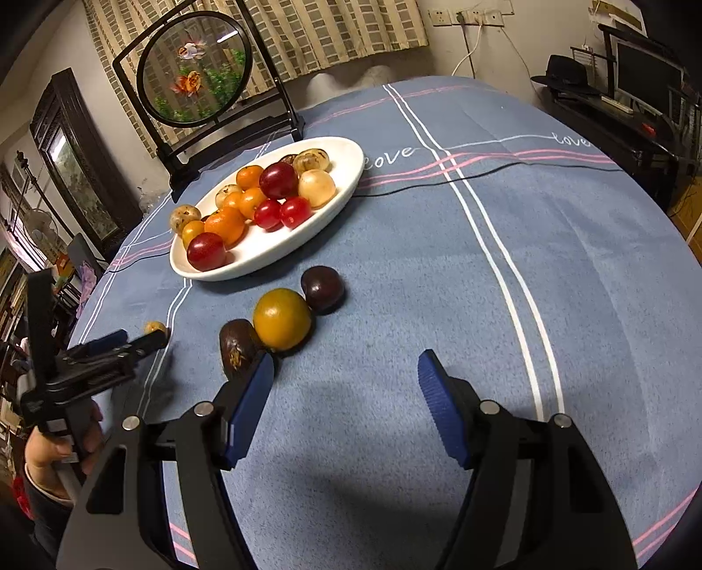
> Which direction word would mislead someone about where the tan fruit @ (155,326) is relative to the yellow-orange fruit @ (281,318), right or left?
Right.
> Which is horizontally closer to the image's left edge, the dark plum @ (322,289) or the tan fruit @ (155,326)?
The tan fruit.
> Which half of the picture (left or right) would you mask so that the dark brown wrinkled fruit @ (237,350) disappears?
Left.
